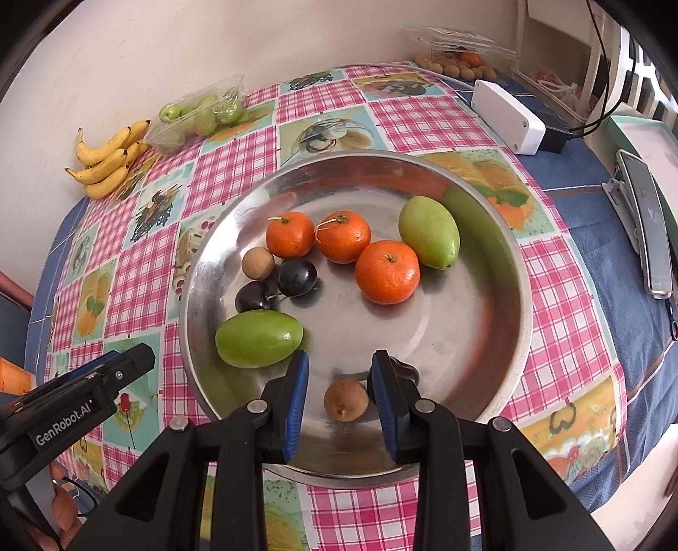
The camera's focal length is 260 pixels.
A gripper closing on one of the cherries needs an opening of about 28 mm.
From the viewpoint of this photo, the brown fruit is 132 mm away.
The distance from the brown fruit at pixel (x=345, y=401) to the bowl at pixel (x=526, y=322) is 110 mm.
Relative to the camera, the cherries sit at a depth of 170 mm.
